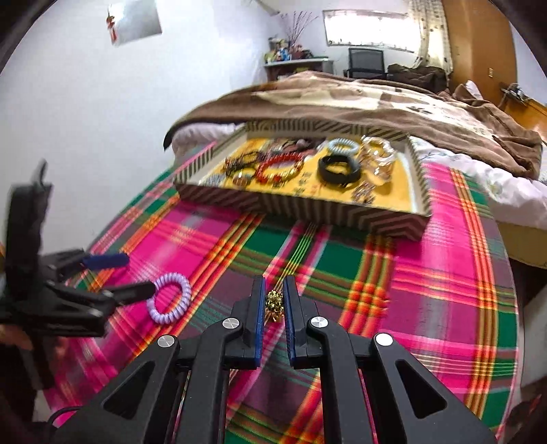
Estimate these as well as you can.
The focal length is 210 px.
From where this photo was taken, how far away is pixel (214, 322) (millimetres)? Close to 158 millimetres.
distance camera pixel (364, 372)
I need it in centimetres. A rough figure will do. 6 centimetres from the camera.
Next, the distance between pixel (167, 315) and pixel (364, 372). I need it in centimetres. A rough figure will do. About 16 centimetres.
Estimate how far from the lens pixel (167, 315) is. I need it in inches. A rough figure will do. Somewhere near 6 inches.
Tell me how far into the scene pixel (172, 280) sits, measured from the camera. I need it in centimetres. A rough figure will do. Somewhere near 19 centimetres.
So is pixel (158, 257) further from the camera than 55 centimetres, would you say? no
